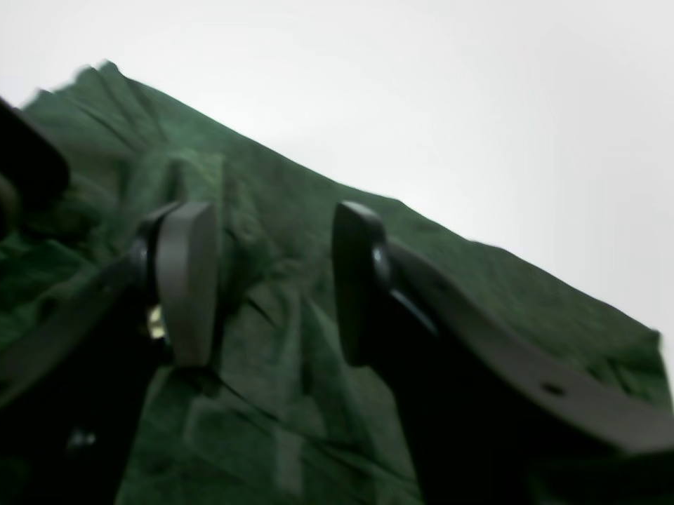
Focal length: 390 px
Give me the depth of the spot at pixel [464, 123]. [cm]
The camera sees the spot at pixel [464, 123] at a depth of 24.9 centimetres.
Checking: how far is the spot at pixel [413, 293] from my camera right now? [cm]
The spot at pixel [413, 293] is at a depth of 8.1 centimetres.
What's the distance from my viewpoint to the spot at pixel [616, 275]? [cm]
The distance from the camera to the spot at pixel [616, 275] is 23.3 centimetres.
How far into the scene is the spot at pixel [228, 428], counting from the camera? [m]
The depth of the spot at pixel [228, 428] is 0.193 metres.
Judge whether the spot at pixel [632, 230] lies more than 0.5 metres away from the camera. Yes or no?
No.
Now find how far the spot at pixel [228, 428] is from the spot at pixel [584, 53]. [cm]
Measured in 3D, the distance from the spot at pixel [584, 53] to the spot at pixel [228, 428] is 31.3 centimetres.
